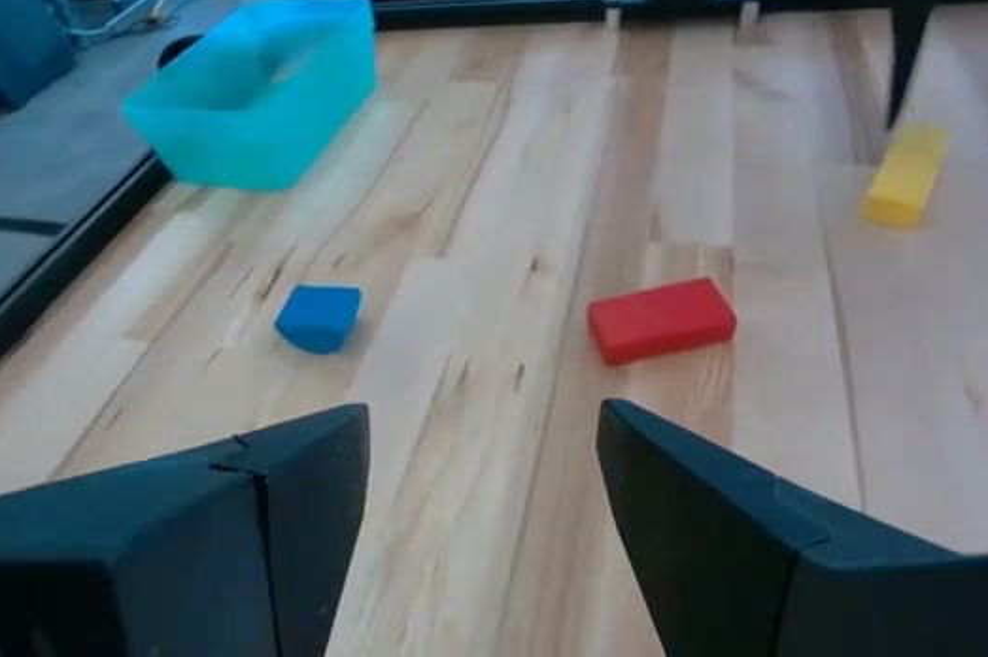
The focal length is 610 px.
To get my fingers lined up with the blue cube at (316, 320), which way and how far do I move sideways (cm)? 6.7 centimeters left
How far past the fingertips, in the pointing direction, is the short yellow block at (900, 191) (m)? around 0.225 meters
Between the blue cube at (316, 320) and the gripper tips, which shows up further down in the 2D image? the gripper tips
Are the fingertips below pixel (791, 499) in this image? no
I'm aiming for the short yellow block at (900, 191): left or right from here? right
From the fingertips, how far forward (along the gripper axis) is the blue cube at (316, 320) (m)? around 0.199 meters
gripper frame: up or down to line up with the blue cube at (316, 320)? down
